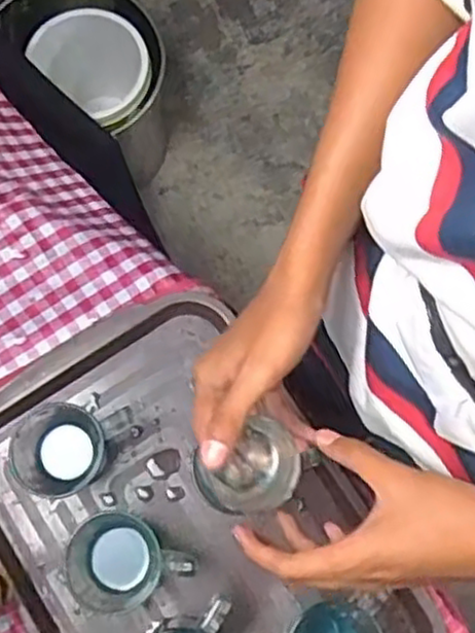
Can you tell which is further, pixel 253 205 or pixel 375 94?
pixel 253 205

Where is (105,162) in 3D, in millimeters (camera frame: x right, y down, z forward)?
(-230, -270, 1258)

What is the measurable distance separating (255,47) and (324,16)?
17.9 cm

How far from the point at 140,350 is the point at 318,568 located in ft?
1.108

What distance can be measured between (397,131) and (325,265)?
93mm

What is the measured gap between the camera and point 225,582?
68.4cm

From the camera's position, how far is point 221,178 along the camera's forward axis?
1.537m

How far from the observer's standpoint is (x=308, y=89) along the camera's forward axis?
1.607m

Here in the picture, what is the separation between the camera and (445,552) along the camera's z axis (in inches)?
16.03

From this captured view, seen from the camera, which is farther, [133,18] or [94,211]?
[133,18]

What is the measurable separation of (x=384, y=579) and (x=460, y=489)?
0.065 metres

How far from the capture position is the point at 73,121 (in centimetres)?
120.7

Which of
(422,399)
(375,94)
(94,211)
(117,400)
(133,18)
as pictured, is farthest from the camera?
(133,18)

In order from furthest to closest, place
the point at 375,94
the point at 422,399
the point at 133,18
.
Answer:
the point at 133,18 → the point at 422,399 → the point at 375,94

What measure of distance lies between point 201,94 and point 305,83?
9.11 inches

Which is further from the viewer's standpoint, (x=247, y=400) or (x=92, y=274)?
(x=92, y=274)

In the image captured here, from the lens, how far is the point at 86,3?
127.1 cm

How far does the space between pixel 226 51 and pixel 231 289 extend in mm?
563

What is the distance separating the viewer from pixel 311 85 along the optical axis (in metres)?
1.608

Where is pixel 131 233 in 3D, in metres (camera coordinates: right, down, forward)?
(-0.113, -0.089, 0.769)

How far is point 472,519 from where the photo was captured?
406 mm

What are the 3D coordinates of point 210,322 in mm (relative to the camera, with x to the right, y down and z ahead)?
(-28, 4, 726)

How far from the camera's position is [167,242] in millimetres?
1510
